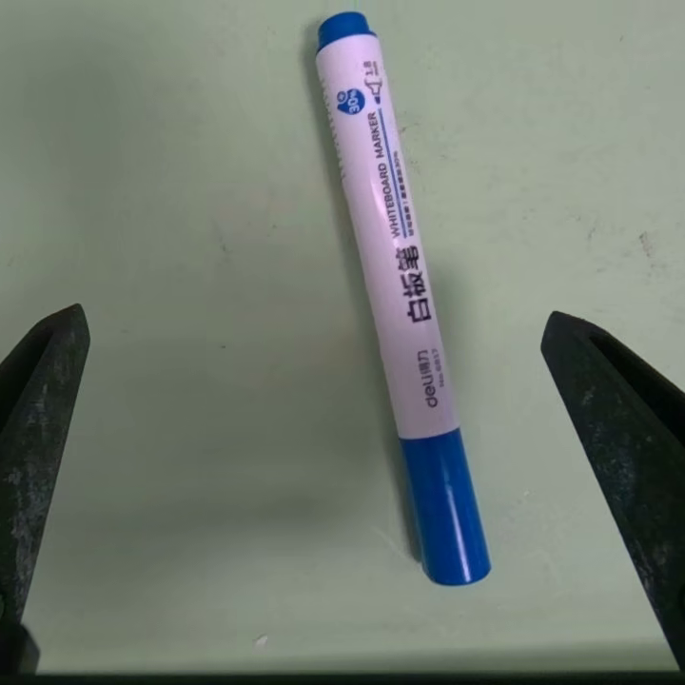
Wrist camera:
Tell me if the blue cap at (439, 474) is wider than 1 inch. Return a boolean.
False
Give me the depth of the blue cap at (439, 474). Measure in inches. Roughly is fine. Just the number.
6
